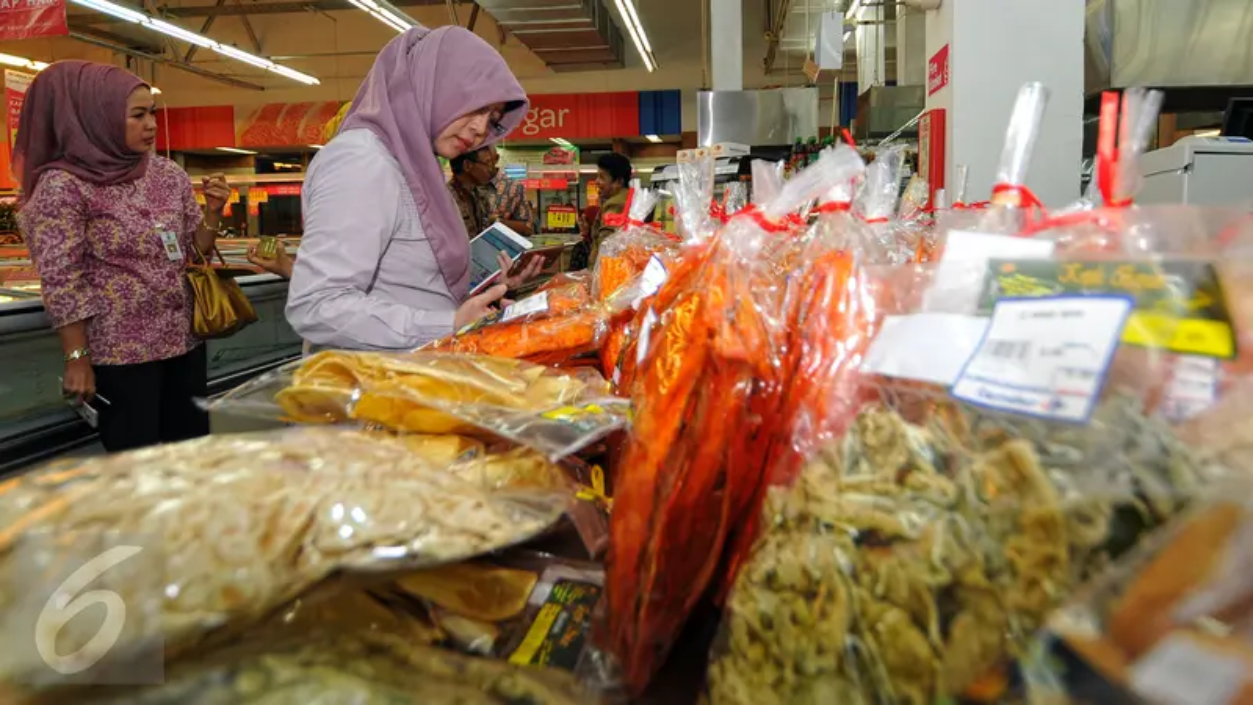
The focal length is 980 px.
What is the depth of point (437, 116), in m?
1.713
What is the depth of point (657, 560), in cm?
81.1
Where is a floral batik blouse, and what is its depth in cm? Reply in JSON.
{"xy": [116, 260], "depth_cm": 221.1}
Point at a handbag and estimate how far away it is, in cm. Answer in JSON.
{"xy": [216, 300], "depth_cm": 238.6}
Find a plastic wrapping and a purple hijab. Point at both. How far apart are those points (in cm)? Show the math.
Plastic wrapping: at (699, 430), depth ≈ 83.8 cm
Purple hijab: at (425, 112), depth ≈ 169.4 cm
Offset in the image plane ≈ 63.0 cm
Depth offset = 169.4 − 83.8 = 85.6 cm
Total distance = √(offset in the image plane² + depth offset²) = √(63.0² + 85.6²) = 106.3 cm
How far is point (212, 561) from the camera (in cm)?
73.7
